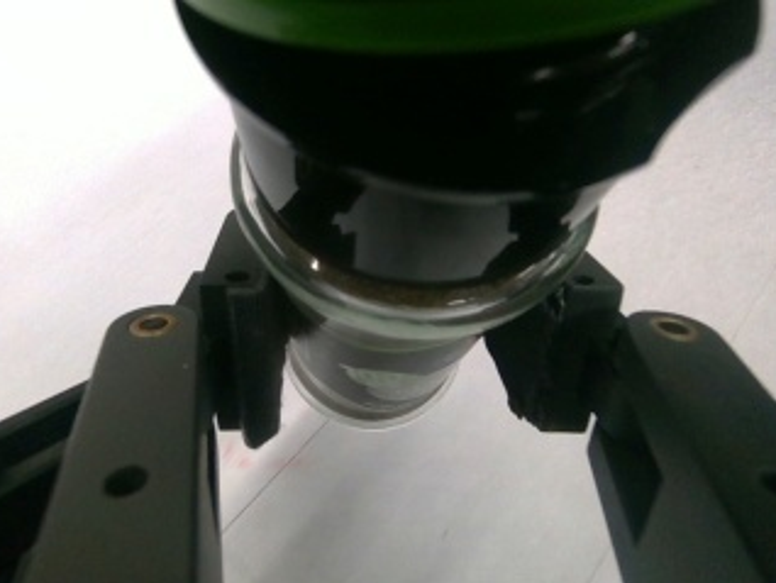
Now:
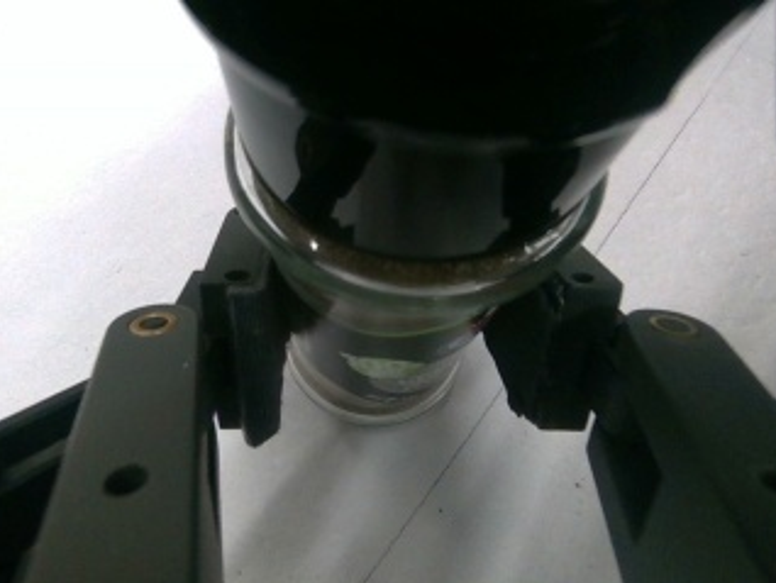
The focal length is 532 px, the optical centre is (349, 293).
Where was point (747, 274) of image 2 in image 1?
[661, 178]
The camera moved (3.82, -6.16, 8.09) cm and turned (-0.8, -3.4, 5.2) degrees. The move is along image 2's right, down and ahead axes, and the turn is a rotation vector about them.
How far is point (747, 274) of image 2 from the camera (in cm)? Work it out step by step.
Match in image 1: (661, 178)
Lens distortion: small
Without the rotation = (661, 178) rotated by (0.8, 3.4, -5.2) degrees = (693, 135)
Shift in y = 135 - 274 = -139 px
Pixels from centre = 135 - 293 = -158 px
Depth = (focal length * move down - pixels from centre * move ahead) / shift = (532 * (-6.16) - (-158) * 8.09) / (-139) = (-3277.12 - (-1278.22)) / (-139) = -1998.9 / (-139) = 14.4 cm
